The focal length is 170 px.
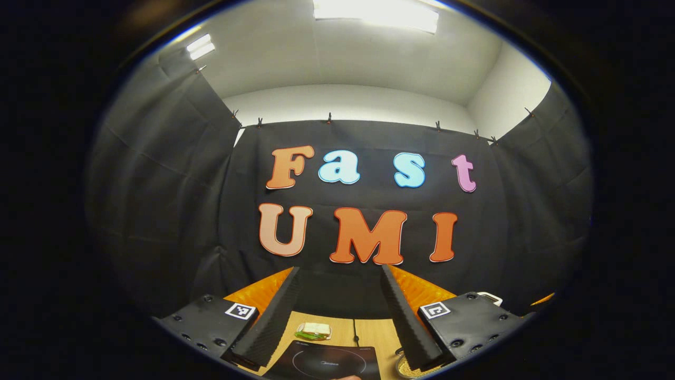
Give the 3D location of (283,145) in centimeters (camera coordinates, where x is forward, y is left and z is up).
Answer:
(100.2, 33.1, 33.1)

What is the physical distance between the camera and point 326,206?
32.60 inches

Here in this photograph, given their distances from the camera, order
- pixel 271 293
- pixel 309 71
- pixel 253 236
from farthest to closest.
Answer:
1. pixel 309 71
2. pixel 253 236
3. pixel 271 293

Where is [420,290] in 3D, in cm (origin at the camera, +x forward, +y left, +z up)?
(9.2, -6.3, -8.2)

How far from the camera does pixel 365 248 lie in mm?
742

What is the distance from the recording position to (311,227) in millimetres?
808

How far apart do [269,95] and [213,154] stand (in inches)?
70.11

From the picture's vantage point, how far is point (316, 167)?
0.91 meters

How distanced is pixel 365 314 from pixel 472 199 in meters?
0.89

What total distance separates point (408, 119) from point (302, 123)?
128.9 centimetres

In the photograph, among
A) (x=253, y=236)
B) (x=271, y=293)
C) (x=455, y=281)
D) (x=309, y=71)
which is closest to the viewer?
(x=271, y=293)

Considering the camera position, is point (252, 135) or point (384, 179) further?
point (252, 135)

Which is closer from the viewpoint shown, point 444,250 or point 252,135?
point 444,250

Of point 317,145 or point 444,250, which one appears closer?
point 444,250

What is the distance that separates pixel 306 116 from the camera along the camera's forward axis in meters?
1.80

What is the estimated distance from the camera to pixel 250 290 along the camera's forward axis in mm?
93

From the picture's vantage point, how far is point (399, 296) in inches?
3.52

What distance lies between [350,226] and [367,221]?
81 mm

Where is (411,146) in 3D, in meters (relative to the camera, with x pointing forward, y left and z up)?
(0.856, -0.430, 0.285)

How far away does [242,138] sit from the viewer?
1043 mm

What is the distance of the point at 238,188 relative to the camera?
0.92 m

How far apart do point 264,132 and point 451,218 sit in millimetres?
1313

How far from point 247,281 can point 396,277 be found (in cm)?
101.9
